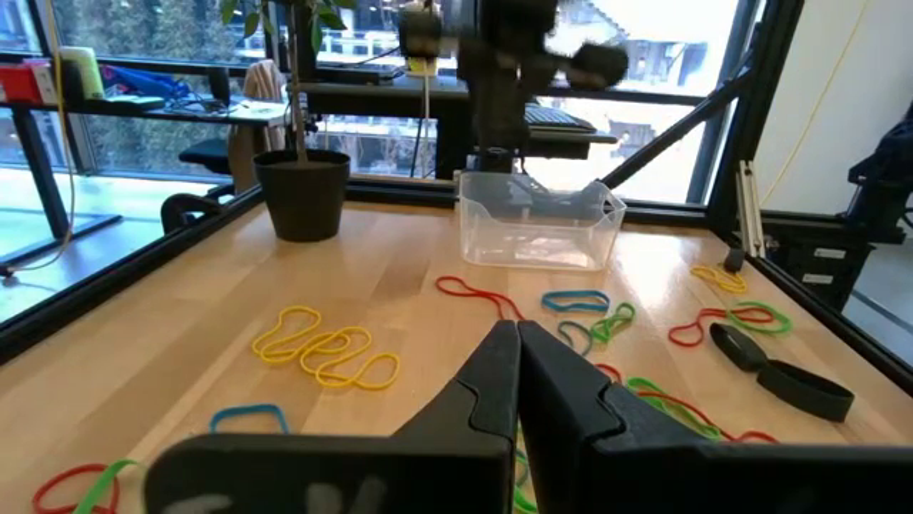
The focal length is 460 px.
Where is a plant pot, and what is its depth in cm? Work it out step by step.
Location: (303, 186)
Edges: (264, 195), (344, 195)
Size in pixels = 344 - 264 = 80 px
Physical size ≈ 9.5 cm
Depth = focal length × physical size / size in pixels = 460 × 9.5 / 80 = 54.6 cm
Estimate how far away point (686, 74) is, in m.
3.111
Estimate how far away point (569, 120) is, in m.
1.161
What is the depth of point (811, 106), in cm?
245.3
